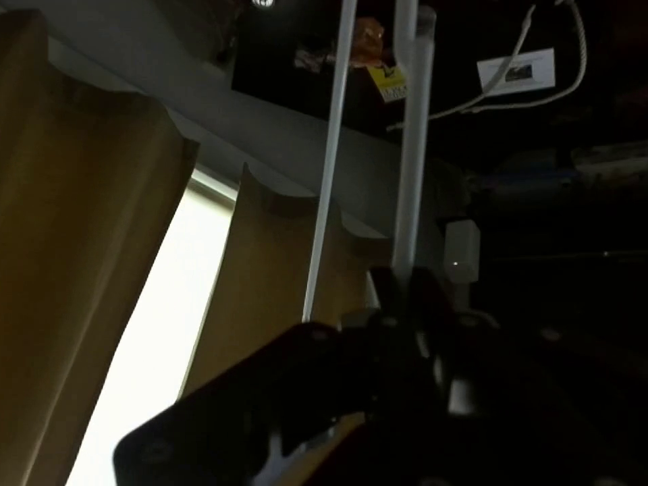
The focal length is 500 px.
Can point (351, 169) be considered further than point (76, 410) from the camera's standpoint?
Yes

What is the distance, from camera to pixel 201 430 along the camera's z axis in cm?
8.8

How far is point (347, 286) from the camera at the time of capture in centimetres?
156.5

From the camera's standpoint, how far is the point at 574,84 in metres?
1.282

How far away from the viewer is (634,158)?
1.596 m

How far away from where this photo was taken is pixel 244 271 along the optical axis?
4.310ft

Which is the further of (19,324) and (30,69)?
(30,69)

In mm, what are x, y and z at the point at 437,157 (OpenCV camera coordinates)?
(369, -278, 1626)

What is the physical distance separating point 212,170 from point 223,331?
45.5 cm

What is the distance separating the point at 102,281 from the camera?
1046 millimetres

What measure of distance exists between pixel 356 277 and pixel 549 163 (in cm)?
76.1

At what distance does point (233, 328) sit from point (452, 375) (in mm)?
1175

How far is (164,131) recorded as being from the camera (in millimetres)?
1221

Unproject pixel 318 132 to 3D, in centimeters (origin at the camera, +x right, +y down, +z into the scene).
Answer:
(-1.8, -37.5, 168.4)

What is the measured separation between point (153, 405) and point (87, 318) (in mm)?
264

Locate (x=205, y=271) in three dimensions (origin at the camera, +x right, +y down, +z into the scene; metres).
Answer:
(-0.313, 0.076, 1.294)

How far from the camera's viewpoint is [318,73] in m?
1.371

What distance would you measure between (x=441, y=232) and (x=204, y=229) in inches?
36.11

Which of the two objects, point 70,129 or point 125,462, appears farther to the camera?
point 70,129

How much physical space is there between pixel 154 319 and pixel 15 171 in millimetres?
440

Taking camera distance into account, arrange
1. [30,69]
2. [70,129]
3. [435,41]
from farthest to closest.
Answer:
[435,41], [70,129], [30,69]

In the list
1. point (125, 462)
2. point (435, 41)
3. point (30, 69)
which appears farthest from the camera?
point (435, 41)

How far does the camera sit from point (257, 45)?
1.323 metres
